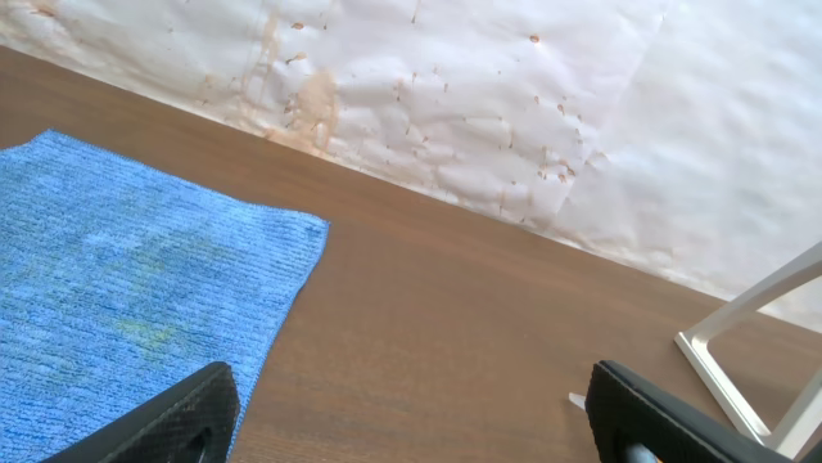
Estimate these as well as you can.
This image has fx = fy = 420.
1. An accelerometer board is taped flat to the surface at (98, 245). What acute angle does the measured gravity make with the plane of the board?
Roughly 90°
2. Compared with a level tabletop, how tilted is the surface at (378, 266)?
Roughly 0°
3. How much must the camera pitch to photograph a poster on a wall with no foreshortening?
Roughly 29°
